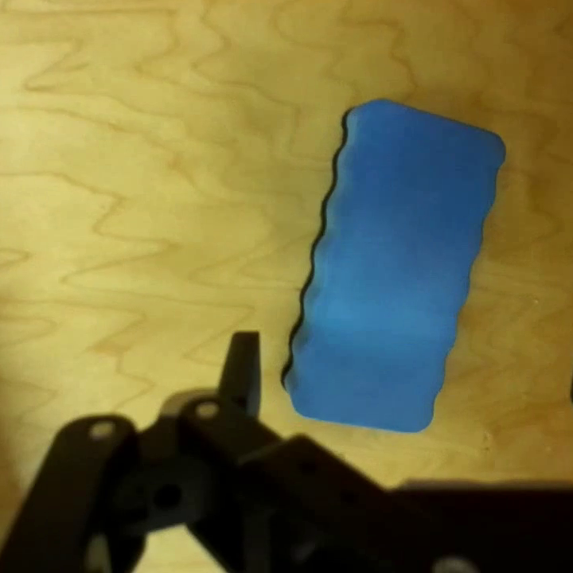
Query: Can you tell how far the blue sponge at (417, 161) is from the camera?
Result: 189 mm
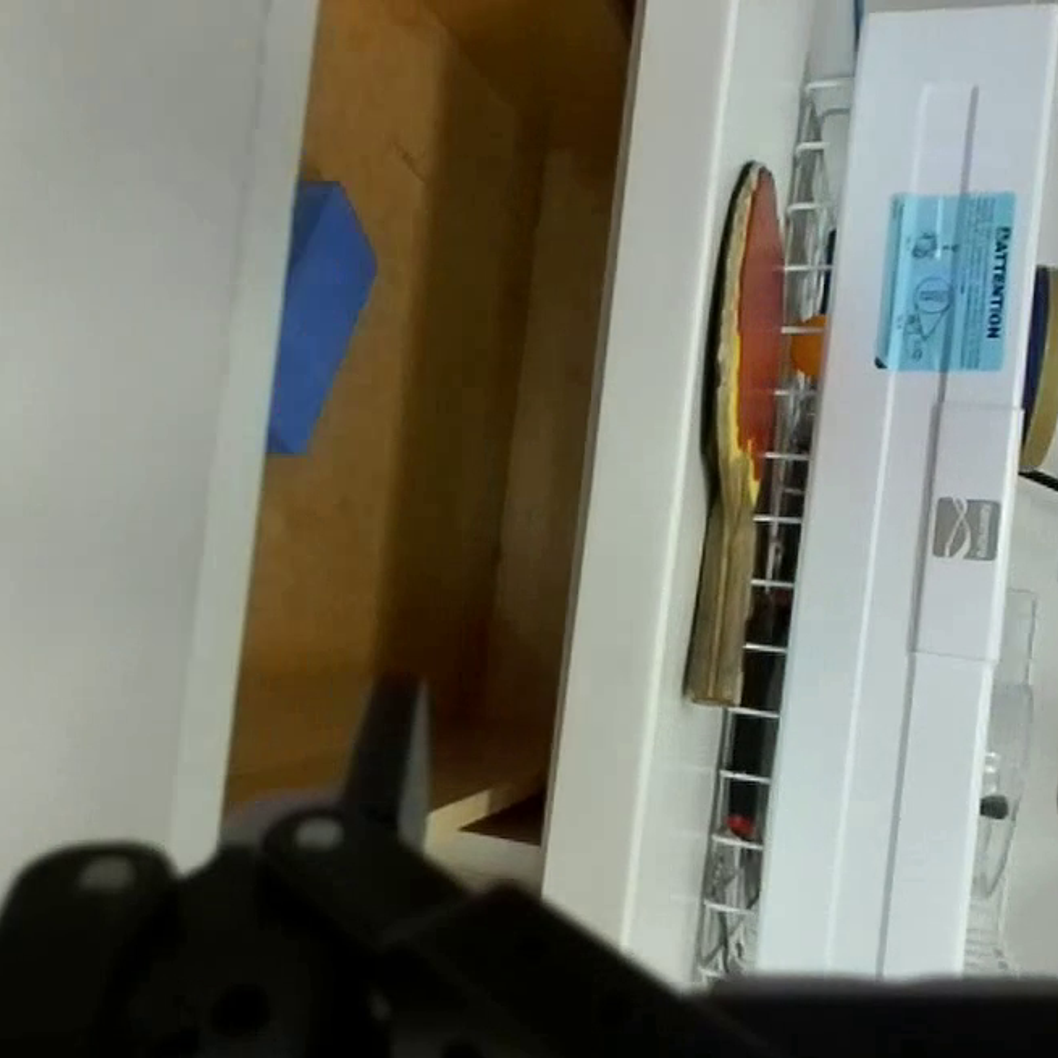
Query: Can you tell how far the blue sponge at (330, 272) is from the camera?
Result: 477 mm
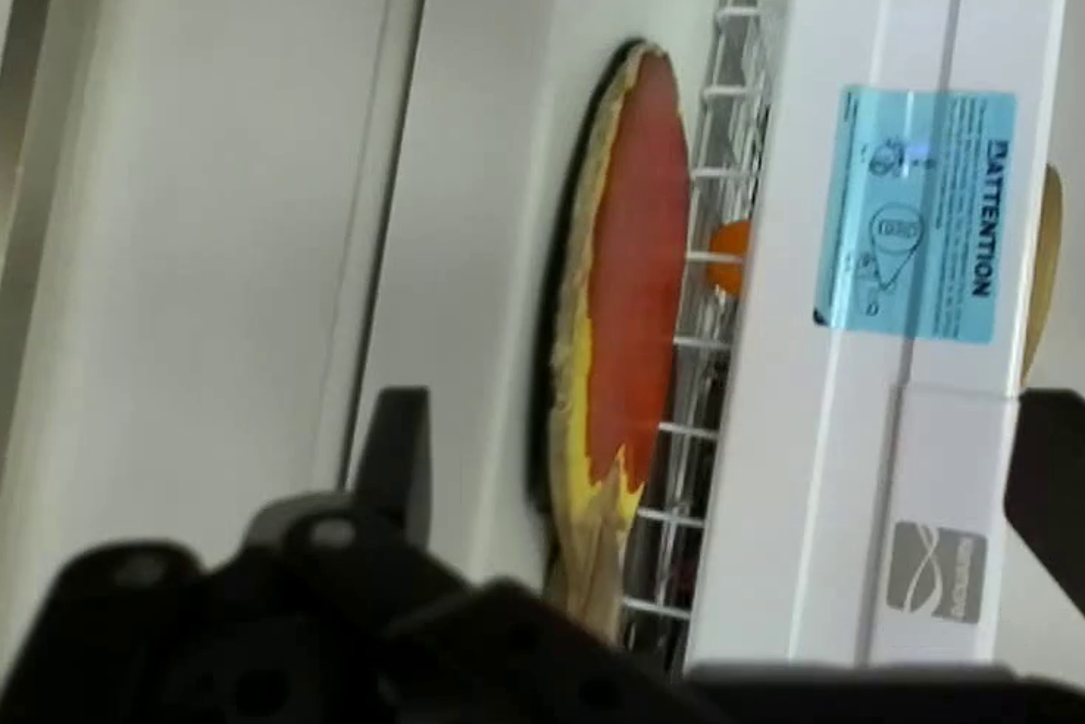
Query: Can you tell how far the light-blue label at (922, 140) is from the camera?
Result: 407 mm
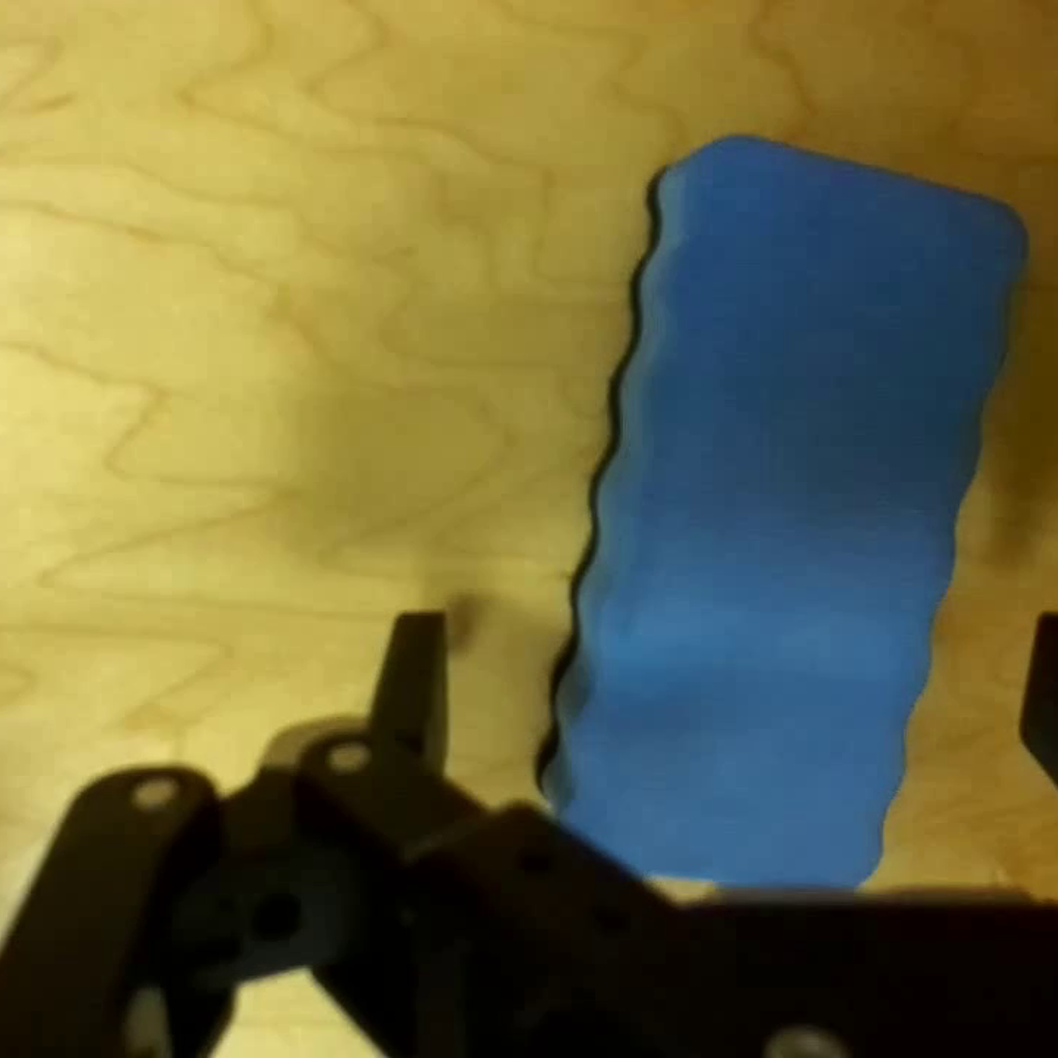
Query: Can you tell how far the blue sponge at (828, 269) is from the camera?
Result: 151 mm
